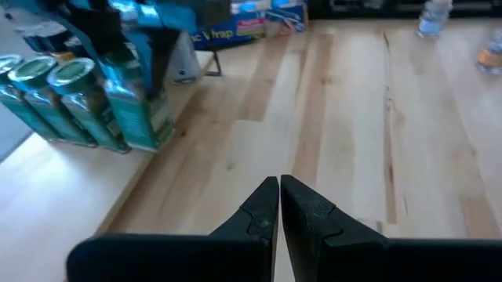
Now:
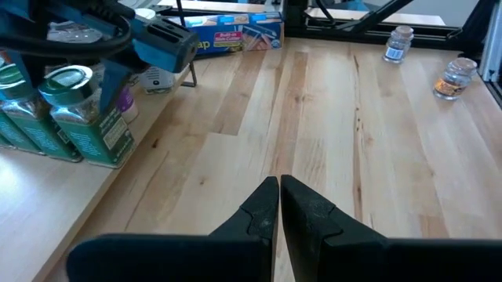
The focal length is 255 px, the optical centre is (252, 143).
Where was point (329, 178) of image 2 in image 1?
[359, 160]
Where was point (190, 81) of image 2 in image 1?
[215, 70]
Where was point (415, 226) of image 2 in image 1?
[454, 209]
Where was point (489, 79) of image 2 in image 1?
out of view
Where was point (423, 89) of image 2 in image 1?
[464, 63]
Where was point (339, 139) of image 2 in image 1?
[368, 120]
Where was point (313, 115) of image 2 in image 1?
[340, 97]
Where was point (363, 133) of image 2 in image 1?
[395, 113]
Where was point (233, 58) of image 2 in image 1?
[256, 45]
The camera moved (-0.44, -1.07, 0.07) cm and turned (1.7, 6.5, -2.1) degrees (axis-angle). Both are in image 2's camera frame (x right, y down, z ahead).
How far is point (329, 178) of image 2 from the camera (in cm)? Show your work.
In image 1: (359, 160)
Lens distortion: small
Corrected for the turn = (359, 160) rotated by (-1.7, -6.5, 2.1) degrees = (326, 170)
Disparity in y = 170 − 178 = -8 px, too small to triangulate
Estimated depth ≈ 32.7 cm
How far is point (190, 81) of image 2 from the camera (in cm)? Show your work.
In image 1: (215, 70)
Lens distortion: small
Corrected for the turn = (215, 70) rotated by (-1.7, -6.5, 2.1) degrees = (188, 75)
Disparity in y = 75 − 81 = -6 px, too small to triangulate
Estimated depth ≈ 47.7 cm
